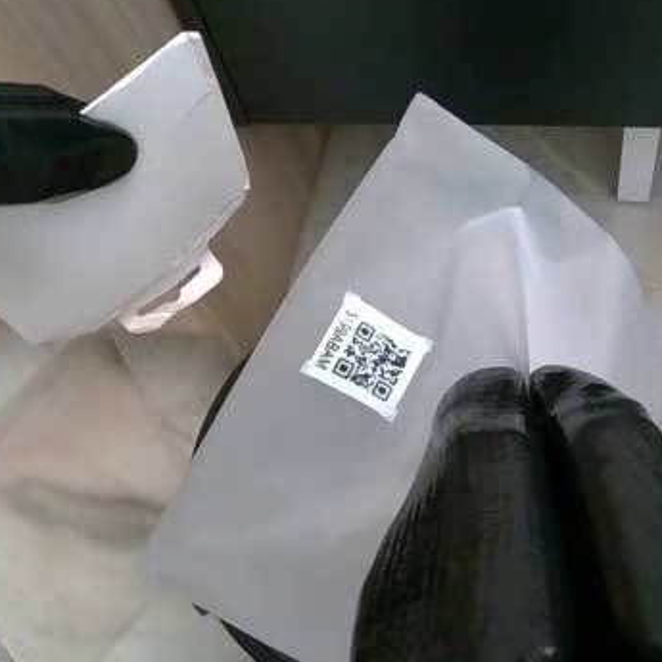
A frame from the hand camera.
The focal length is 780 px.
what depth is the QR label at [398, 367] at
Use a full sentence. The distance between the lens and the QR label at [398, 367] is 12.8 cm.
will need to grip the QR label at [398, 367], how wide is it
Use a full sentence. A gripper closing on the QR label at [398, 367] needs an opening of about 1.6 cm.
